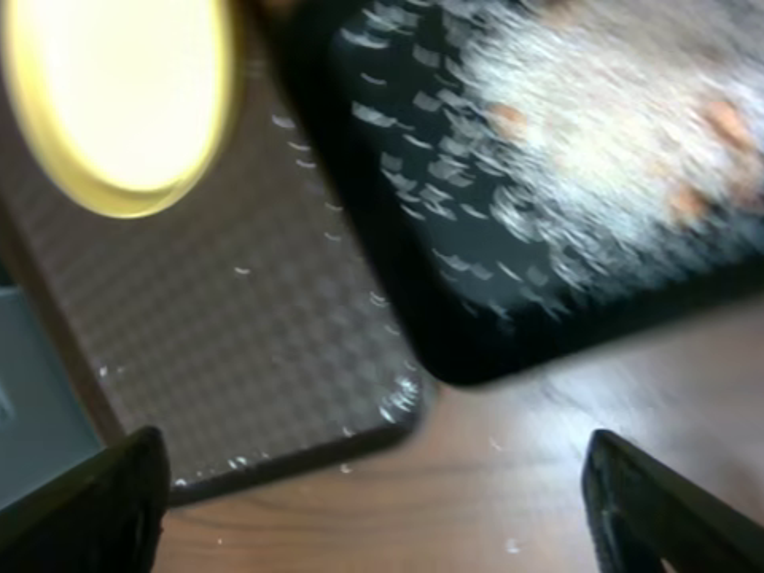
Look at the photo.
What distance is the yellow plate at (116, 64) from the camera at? It's about 31.8 centimetres away.
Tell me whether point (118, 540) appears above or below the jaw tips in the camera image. In the camera image, point (118, 540) is below the jaw tips.
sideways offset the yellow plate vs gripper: For the yellow plate: 15.8 centimetres left.
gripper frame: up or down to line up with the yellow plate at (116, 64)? Move the gripper up.
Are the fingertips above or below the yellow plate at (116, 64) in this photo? In the photo, the fingertips are below the yellow plate at (116, 64).
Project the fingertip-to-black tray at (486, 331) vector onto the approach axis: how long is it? Around 15.0 centimetres forward.
